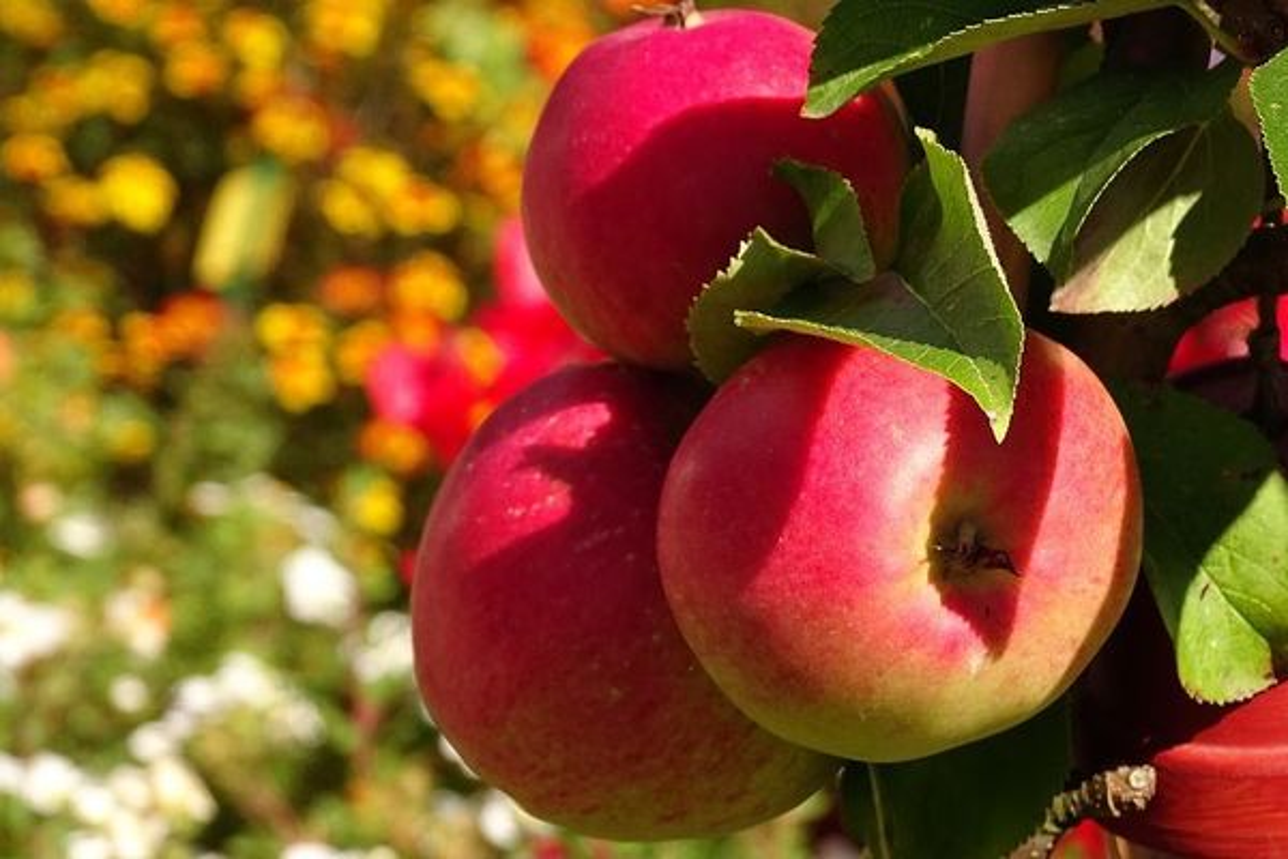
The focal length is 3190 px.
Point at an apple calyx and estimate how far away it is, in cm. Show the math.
Pixel: (971, 552)
Endpoints: (932, 546), (1018, 570)
Size in the image = sqrt((1018 - 932)^2 + (570 - 546)^2) = 89 px
True size: about 1.3 cm
Depth = focal length * true size / size in the image = 3190 * 1.3 / 89 = 46.6 cm
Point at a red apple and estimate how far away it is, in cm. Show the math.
Pixel: (896, 544)
Endpoints: (664, 561), (1140, 527)
Size in the image = sqrt((1140 - 664)^2 + (561 - 527)^2) = 477 px
True size: about 7.0 cm
Depth = focal length * true size / size in the image = 3190 * 7.0 / 477 = 46.8 cm
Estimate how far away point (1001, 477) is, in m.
0.47
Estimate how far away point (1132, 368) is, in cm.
52.8
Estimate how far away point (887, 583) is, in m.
0.46
